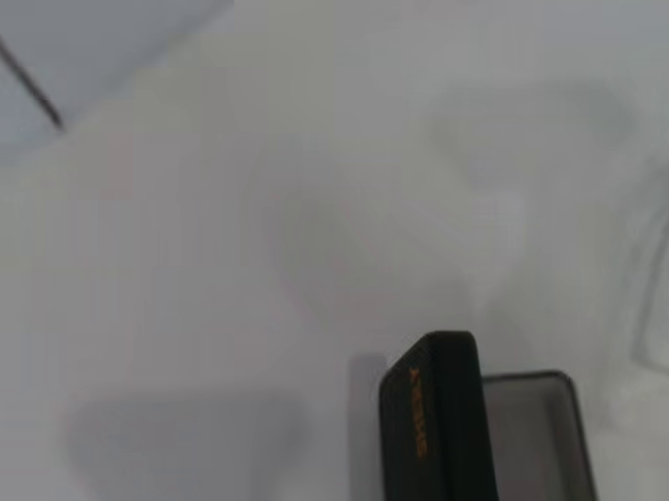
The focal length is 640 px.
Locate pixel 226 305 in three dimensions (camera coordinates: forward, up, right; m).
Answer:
(0.320, -0.026, -0.051)

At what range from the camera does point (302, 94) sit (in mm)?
361

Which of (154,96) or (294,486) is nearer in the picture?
(294,486)

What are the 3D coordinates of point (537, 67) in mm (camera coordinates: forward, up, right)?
(352, 103, 115)

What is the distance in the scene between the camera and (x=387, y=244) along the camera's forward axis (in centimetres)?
32.3

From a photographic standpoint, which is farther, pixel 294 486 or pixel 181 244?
pixel 181 244

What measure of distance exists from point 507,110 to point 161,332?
0.216 m

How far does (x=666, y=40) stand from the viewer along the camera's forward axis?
1.151ft

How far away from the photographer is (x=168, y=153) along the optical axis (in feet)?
1.167

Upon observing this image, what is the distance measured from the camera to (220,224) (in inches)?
13.26

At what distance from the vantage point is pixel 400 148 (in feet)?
1.124

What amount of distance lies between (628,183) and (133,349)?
260 millimetres

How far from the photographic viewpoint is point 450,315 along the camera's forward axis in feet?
1.003

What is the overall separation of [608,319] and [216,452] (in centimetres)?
19.1

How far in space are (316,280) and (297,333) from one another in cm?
2.9

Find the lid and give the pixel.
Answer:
(431, 419)

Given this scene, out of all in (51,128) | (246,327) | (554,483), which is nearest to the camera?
(554,483)

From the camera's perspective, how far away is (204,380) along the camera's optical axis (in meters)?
0.306
